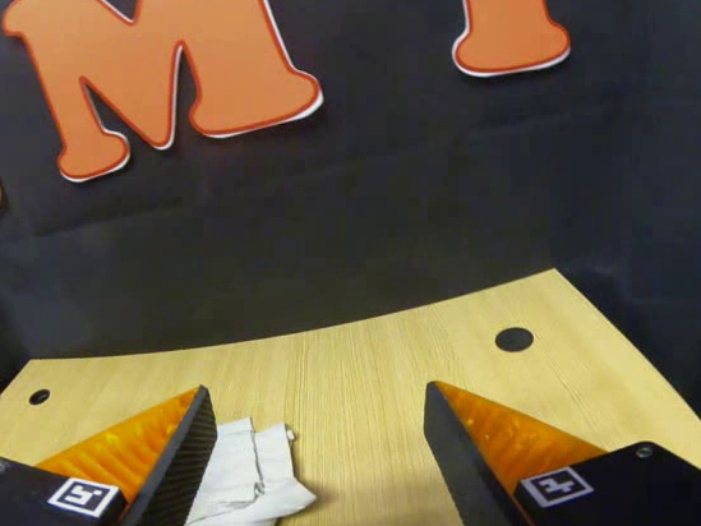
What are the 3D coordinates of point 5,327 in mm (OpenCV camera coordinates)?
(-745, 194, 651)

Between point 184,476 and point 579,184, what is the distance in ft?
1.987

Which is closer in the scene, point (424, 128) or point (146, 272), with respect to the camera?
point (424, 128)

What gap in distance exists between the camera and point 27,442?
0.480 m

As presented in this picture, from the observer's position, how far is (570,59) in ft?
1.336

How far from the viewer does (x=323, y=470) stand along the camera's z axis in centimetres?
40.7

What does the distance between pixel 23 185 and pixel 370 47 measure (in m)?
0.540

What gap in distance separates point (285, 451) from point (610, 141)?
2.085 ft

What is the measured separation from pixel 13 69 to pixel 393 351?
70.0 cm

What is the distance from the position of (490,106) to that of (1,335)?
1.062 m

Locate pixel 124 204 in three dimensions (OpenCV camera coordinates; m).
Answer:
(-0.307, -0.084, 0.489)

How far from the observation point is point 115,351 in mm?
689

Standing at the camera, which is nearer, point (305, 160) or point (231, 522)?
point (231, 522)

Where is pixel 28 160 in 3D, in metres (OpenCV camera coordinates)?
(-0.456, -0.153, 0.429)

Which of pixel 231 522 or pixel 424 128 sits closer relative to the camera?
pixel 231 522

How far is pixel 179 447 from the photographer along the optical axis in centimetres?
10.3

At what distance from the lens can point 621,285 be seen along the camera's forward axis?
23.85 inches

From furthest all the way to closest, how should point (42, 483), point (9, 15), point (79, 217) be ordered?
point (79, 217), point (9, 15), point (42, 483)

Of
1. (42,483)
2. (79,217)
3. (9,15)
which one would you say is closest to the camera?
(42,483)

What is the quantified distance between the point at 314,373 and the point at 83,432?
1.322ft

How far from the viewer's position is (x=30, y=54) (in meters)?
0.333

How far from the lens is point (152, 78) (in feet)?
1.253

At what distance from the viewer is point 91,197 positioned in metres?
0.476
